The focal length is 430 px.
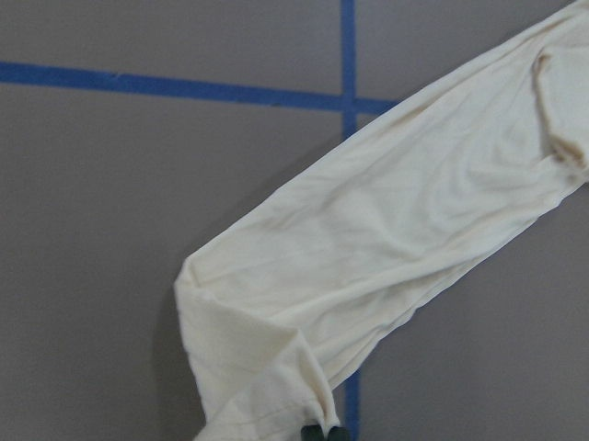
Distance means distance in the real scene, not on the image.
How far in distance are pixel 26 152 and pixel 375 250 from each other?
18.9cm

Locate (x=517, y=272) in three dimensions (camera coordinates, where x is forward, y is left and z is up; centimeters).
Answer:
(30.6, -15.9, -3.5)

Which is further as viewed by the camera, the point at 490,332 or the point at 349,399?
the point at 490,332

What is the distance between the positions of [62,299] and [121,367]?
44 millimetres

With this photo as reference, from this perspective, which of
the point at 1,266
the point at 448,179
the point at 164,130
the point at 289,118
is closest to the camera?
the point at 1,266

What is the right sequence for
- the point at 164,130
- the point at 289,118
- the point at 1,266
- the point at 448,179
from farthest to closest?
the point at 448,179 > the point at 289,118 > the point at 164,130 > the point at 1,266

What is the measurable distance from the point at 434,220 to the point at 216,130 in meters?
0.144

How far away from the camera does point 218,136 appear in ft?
0.769

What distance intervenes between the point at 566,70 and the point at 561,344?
0.691 feet

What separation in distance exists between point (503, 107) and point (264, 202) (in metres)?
0.190

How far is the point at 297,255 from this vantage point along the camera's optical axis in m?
0.239

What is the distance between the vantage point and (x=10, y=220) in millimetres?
198

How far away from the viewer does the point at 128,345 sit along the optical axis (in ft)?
0.696

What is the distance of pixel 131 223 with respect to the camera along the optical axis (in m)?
0.216

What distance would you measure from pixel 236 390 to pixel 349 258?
0.097 m

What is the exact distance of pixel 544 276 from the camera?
31.5 centimetres

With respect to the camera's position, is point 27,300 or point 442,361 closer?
point 27,300

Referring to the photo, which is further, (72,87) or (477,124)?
(477,124)

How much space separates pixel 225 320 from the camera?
204 mm

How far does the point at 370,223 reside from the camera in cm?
25.3

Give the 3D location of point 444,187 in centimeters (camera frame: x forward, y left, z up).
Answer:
(27.5, -9.6, 2.3)

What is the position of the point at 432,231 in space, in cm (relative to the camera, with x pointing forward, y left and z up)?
(26.9, -8.6, -0.5)

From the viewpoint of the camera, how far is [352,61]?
267 mm
